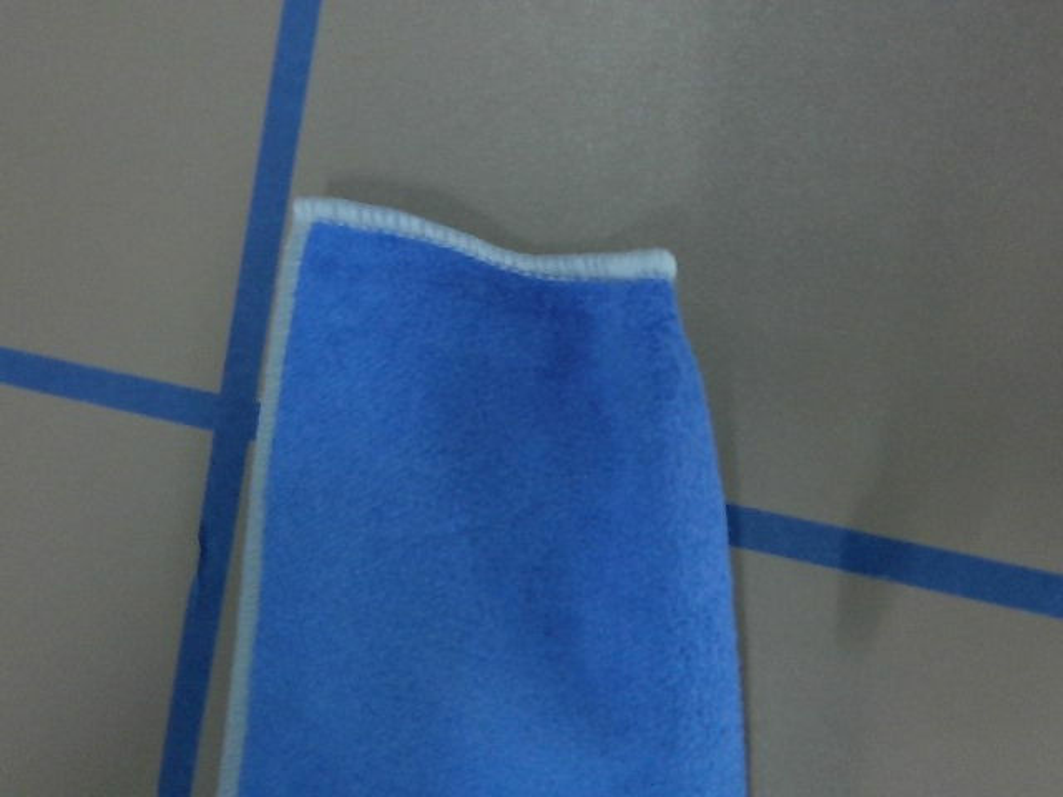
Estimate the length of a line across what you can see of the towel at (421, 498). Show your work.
Physical size ≈ 11.8 cm
Edges: (251, 498), (721, 498)
Size in pixels = 721 - 251 = 470 px
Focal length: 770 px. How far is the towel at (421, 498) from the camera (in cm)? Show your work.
Distance from the camera = focal length × physical size / size in pixels = 770 × 11.8 / 470 = 19.3 cm
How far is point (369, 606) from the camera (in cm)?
19.4
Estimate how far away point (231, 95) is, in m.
0.192
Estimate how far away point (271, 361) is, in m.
0.194
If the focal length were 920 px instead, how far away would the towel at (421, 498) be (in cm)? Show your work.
Distance from the camera = focal length × physical size / size in pixels = 920 × 11.8 / 470 = 23.1 cm
